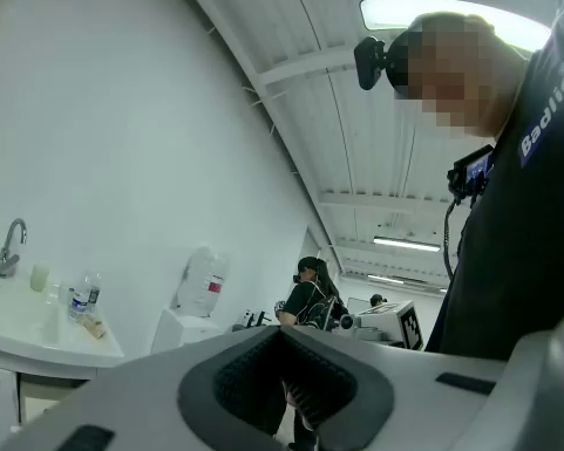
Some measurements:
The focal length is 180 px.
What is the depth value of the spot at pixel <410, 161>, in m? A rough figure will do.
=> 1.72 m.
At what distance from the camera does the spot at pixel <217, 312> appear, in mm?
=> 1345 mm.
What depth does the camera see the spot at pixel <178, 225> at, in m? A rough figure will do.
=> 1.05 m.
